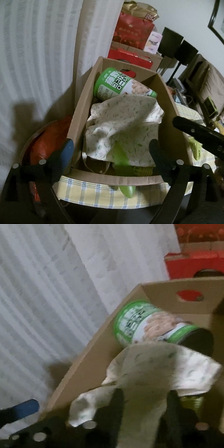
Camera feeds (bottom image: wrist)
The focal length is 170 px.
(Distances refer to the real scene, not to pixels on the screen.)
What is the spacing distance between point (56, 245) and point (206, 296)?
31.5cm

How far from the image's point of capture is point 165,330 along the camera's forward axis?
201 mm

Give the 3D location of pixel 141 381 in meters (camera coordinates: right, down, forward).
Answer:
(0.033, 0.051, 0.185)

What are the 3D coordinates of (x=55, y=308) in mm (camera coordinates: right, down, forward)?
(-139, -66, 391)

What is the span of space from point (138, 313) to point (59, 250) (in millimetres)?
204

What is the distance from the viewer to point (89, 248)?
29.1 cm

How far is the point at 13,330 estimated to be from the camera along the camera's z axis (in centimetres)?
35.6

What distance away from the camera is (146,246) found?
15.44 inches

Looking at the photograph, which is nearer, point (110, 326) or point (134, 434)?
point (134, 434)

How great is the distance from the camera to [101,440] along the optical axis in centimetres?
6.6

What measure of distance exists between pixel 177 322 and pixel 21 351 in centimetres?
36.7

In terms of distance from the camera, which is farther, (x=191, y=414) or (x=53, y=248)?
(x=53, y=248)

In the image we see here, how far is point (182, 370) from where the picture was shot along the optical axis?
0.181m

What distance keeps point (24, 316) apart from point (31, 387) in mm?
196

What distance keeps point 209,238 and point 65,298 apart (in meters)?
0.506

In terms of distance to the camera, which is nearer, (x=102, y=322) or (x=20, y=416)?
(x=20, y=416)

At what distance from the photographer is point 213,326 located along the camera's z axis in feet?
0.948

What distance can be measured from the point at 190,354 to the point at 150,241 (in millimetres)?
342

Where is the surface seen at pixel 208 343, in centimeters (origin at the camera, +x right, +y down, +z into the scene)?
(13.4, 0.9, 20.9)

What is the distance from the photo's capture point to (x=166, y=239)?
1.695 feet

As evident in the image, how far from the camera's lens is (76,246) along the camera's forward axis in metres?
0.281

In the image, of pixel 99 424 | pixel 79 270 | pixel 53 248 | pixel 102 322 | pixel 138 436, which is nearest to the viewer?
pixel 99 424

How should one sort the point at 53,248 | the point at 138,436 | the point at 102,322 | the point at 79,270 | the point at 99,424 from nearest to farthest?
the point at 99,424
the point at 138,436
the point at 53,248
the point at 79,270
the point at 102,322
